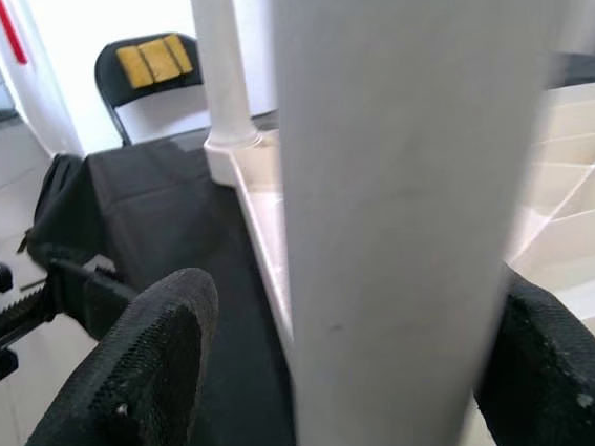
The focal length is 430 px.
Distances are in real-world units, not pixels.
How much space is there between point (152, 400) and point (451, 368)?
0.154ft

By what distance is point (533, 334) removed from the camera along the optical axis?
65 mm

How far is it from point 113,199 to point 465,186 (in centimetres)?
38.6

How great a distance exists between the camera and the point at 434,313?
6.2cm

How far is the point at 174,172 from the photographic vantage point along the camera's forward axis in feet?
1.421

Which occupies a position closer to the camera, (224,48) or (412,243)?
(412,243)

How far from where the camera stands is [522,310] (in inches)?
2.68

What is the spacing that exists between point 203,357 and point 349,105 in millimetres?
58

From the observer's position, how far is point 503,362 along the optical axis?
0.069 metres

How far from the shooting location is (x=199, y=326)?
0.083 m

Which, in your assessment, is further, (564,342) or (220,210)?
(220,210)

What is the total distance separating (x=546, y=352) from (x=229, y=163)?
345mm

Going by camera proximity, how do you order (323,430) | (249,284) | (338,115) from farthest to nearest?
1. (249,284)
2. (323,430)
3. (338,115)

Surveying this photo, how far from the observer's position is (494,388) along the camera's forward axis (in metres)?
0.071

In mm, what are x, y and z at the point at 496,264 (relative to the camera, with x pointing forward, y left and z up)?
(62, -29, -6)

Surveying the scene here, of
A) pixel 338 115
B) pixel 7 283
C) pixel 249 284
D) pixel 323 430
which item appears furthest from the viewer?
pixel 249 284

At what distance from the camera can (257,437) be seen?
0.186 m

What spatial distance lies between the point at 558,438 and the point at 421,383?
0.064ft

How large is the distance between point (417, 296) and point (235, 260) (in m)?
0.251

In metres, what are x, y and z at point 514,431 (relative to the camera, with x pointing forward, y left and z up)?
(0.067, -0.035, -0.033)

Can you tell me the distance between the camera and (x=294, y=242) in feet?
0.208

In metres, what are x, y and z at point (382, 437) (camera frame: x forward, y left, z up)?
(0.072, -0.015, -0.037)

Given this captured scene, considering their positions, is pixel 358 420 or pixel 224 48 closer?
pixel 358 420
